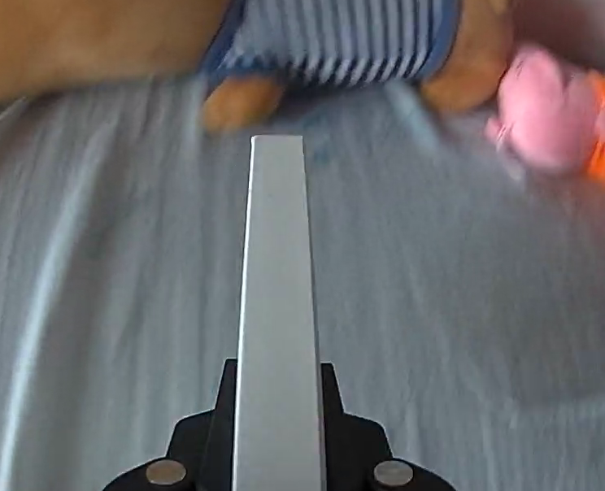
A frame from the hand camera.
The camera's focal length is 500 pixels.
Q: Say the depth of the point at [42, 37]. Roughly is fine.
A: ~10 inches
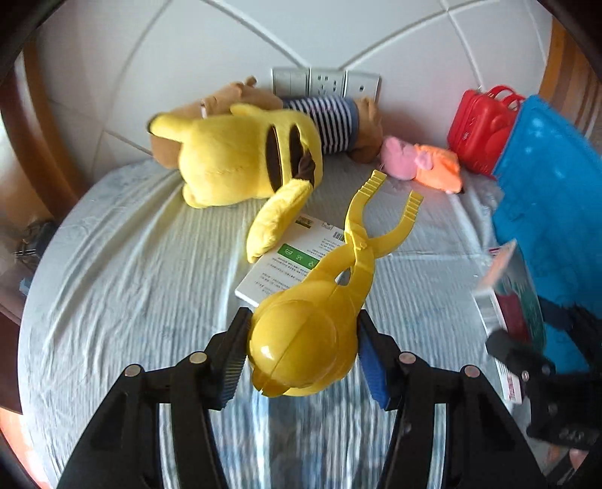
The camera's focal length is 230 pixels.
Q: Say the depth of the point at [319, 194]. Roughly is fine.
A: ~16 inches
